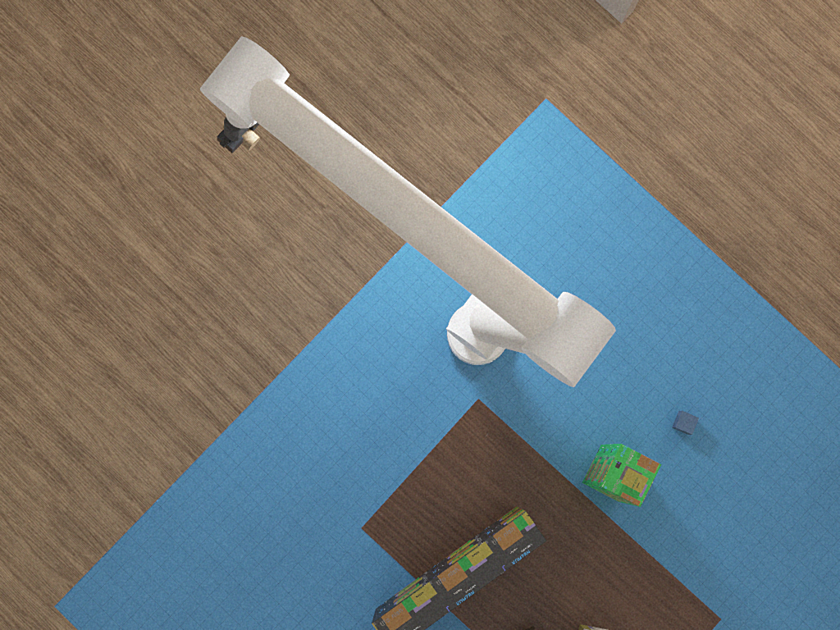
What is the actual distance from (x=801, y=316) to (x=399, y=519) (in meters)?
1.288

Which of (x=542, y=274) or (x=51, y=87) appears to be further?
(x=51, y=87)

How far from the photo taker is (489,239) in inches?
82.39

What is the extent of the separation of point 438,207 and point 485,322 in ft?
0.945

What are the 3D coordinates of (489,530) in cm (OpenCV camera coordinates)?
(11.1, 34.5, 196.7)

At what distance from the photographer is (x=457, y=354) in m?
2.038

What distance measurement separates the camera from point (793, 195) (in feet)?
9.514

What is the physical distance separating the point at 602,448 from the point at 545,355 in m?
0.612

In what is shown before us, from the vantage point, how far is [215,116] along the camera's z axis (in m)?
2.923

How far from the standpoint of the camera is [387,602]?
6.503 feet

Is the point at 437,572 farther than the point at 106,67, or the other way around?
the point at 106,67

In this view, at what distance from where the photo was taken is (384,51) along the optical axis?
2.941m

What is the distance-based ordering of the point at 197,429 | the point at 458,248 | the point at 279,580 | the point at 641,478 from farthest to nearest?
the point at 197,429 > the point at 279,580 > the point at 641,478 > the point at 458,248

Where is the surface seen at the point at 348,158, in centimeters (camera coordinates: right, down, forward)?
(-8.9, -19.4, 152.1)

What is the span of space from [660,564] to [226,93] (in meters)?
1.063

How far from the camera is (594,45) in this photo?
2942 mm

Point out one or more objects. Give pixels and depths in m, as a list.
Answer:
- box (622,473): 1.842 m

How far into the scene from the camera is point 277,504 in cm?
204.2
